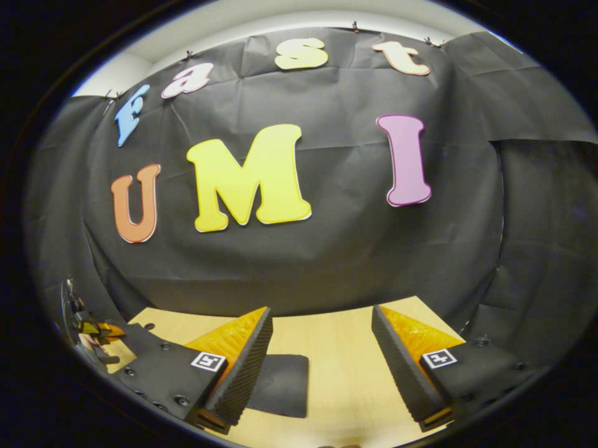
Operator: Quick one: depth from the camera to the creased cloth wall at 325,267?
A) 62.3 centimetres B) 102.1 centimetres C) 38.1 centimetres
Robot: A) 62.3 centimetres
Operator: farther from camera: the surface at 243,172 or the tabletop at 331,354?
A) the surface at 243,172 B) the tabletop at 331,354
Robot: A) the surface at 243,172
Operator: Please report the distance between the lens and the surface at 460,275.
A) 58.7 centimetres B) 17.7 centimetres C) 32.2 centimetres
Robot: A) 58.7 centimetres
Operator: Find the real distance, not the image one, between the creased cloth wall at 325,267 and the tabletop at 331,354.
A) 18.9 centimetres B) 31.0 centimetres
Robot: B) 31.0 centimetres
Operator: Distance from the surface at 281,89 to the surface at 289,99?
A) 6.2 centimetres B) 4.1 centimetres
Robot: A) 6.2 centimetres
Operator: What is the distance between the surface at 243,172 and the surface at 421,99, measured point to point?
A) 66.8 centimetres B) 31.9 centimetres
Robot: A) 66.8 centimetres
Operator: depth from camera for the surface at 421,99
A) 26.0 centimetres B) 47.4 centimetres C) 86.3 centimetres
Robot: B) 47.4 centimetres
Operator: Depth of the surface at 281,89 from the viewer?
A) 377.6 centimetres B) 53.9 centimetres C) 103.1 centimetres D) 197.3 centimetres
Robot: B) 53.9 centimetres
